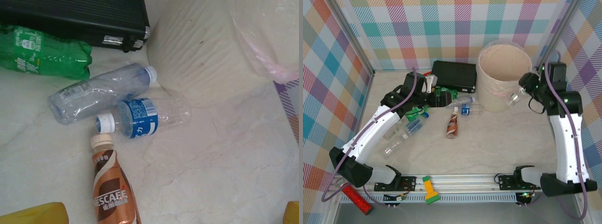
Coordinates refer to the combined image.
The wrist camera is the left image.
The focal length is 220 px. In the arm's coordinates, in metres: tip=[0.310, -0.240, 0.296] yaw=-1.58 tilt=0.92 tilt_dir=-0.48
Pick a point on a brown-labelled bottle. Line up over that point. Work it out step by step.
Brown-labelled bottle: pixel (113, 206)
Where the gripper would land: (77, 209)
Gap right in the picture: about 0.036 m
Gap up in the picture: about 0.004 m
Picture right, in the arm's axes = (cos(yaw), sin(yaw)) = (cos(-1.58), sin(-1.58)) = (-0.009, -1.000)
Picture up, in the arm's axes = (-sin(yaw), cos(yaw)) = (1.000, -0.009)
Move = gap right * picture right + gap up * picture up = 0.036 * (-0.009, -1.000) + 0.004 * (1.000, -0.009) = (0.004, -0.036) m
Goal = tip + move = (0.310, -0.240) + (0.004, -0.036) = (0.314, -0.276) m
Distance to move = sqrt(0.004^2 + (-0.036)^2) = 0.036 m
Lined up already (within 0.02 m)? 0.036 >= 0.02, so no
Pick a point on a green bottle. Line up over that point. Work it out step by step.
Green bottle: pixel (50, 51)
Where the gripper would land: (77, 209)
Gap right in the picture: about -0.071 m
Gap up in the picture: about 0.204 m
Picture right, in the arm's axes = (cos(yaw), sin(yaw)) = (cos(-1.58), sin(-1.58)) = (-0.009, -1.000)
Picture up, in the arm's axes = (-sin(yaw), cos(yaw)) = (1.000, -0.009)
Move = gap right * picture right + gap up * picture up = -0.071 * (-0.009, -1.000) + 0.204 * (1.000, -0.009) = (0.205, 0.069) m
Goal = tip + move = (0.310, -0.240) + (0.205, 0.069) = (0.515, -0.171) m
Distance to move = sqrt(0.205^2 + 0.069^2) = 0.216 m
Lined up already (within 0.02 m)? 0.216 >= 0.02, so no
